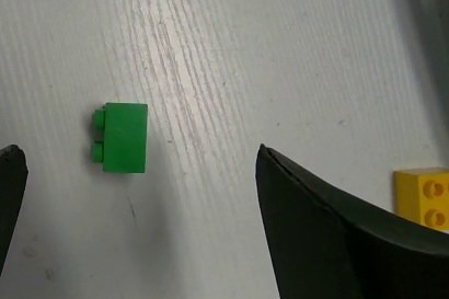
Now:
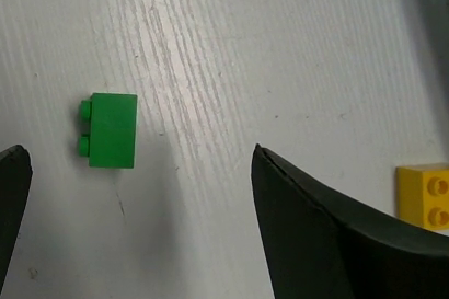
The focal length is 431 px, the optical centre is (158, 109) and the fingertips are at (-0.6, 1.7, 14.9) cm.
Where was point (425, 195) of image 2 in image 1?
[421, 197]
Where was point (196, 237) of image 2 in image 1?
[203, 239]
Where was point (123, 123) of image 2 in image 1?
[135, 131]
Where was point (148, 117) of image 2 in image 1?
[157, 125]
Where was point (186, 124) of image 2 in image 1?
[193, 131]
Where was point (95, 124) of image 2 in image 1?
[109, 132]
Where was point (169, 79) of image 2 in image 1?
[176, 89]
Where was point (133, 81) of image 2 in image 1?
[142, 91]
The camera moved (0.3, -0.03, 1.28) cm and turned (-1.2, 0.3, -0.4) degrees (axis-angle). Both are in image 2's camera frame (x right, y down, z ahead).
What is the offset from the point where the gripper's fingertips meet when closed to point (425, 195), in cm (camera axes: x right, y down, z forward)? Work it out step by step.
Same point in image 1: (421, 197)
Lens distortion: small
With the camera's turn undone = (421, 197) rotated by (1.2, -0.3, 0.4) degrees = (416, 189)
Disparity in x = 416 - 425 = -9 px, too small to triangulate
Depth by eye: about 22.1 cm
Right of the camera: about 13.9 cm
Down from the camera: about 4.5 cm
Offset = (right, down, depth) - fingertips = (13.9, 4.5, 22.1) - (-0.6, 1.7, 14.9) = (14.5, 2.8, 7.2) cm
Is that point where the fingertips would close? no
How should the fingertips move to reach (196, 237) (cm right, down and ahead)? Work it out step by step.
Same point in image 1: (203, 239)
Lens distortion: small
With the camera's turn undone = (203, 239) rotated by (1.2, -0.3, 0.4) degrees = (200, 229)
Disparity in y = 229 - 237 = -8 px, too small to triangulate
Depth by eye: about 22.0 cm
Right of the camera = (x - centre x) * depth / focal length = (196 - 158) * 22.0 / 431 = 1.9 cm
Down from the camera = (y - centre y) * depth / focal length = (237 - 109) * 22.0 / 431 = 6.5 cm
Offset = (right, down, depth) - fingertips = (1.9, 6.5, 22.0) - (-0.6, 1.7, 14.9) = (2.5, 4.8, 7.1) cm
Is that point where the fingertips would close? no
